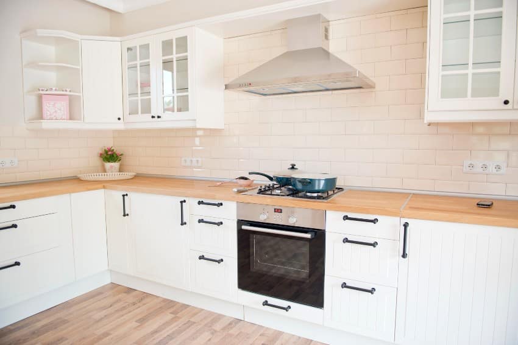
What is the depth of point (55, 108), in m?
3.246
